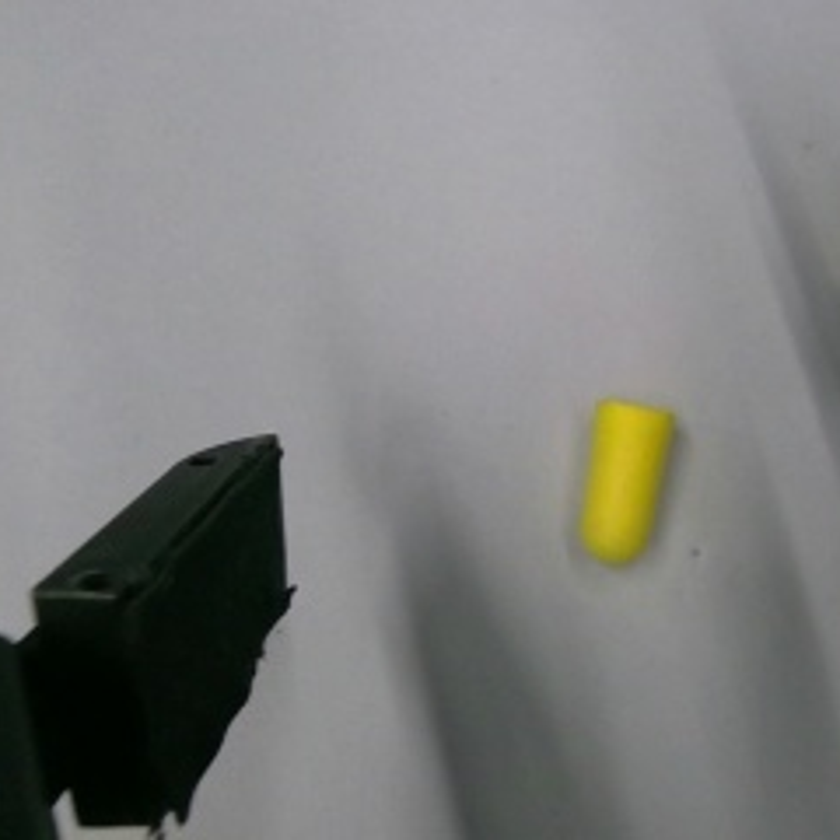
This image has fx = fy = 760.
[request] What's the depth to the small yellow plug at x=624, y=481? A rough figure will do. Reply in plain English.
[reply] The estimated depth of the small yellow plug at x=624, y=481 from the camera is 11 cm.
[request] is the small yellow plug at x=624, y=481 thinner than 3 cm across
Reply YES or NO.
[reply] YES
